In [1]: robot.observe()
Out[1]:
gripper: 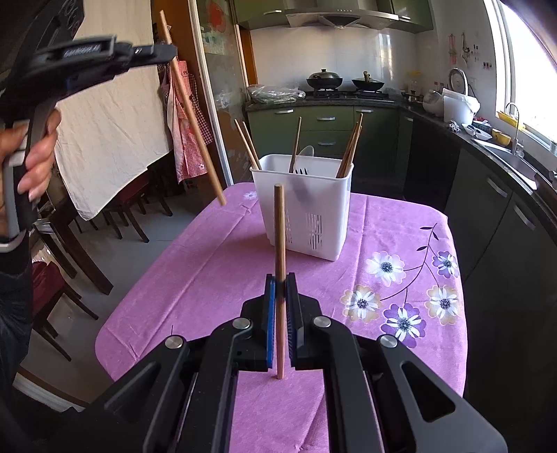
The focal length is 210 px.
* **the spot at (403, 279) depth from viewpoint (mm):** 297
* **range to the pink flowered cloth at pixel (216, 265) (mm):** 380
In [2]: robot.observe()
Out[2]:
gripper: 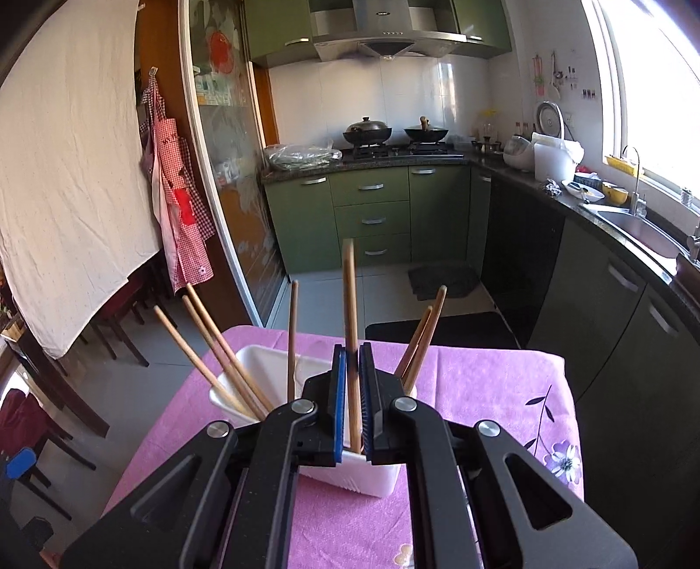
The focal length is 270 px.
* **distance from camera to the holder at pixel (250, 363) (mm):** 209
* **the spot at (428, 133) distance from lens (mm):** 1441
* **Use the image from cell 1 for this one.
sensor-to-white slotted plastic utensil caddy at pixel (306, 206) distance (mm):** 296
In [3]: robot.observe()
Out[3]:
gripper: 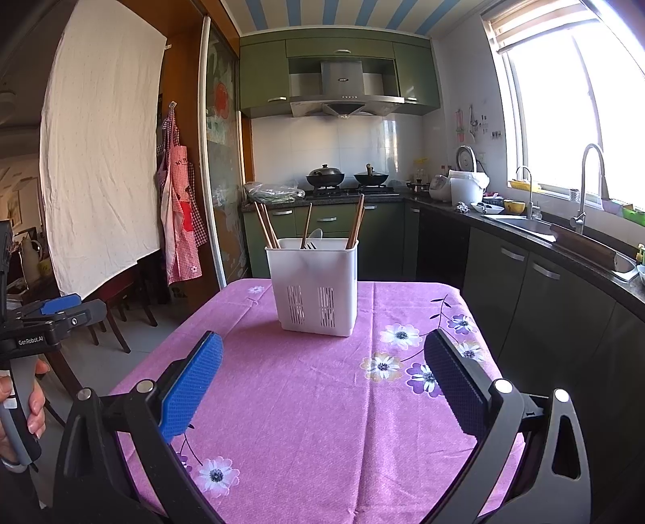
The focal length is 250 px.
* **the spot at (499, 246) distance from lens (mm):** 796
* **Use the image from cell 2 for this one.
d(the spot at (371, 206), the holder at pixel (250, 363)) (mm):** 1497
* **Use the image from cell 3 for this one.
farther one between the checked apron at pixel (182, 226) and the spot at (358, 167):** spot at (358, 167)
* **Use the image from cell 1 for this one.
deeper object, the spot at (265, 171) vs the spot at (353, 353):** spot at (265, 171)
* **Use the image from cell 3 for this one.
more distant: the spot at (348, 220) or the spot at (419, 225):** spot at (348, 220)
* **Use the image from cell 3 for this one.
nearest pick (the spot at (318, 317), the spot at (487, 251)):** spot at (318, 317)
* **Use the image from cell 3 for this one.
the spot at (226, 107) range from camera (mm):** 1446
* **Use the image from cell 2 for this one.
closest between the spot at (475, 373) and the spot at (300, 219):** spot at (475, 373)
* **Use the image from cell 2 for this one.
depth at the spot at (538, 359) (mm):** 321
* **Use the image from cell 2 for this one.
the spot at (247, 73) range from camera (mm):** 1224
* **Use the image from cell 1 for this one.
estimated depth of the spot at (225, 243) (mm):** 425
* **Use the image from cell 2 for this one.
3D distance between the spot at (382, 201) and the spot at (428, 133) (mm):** 555
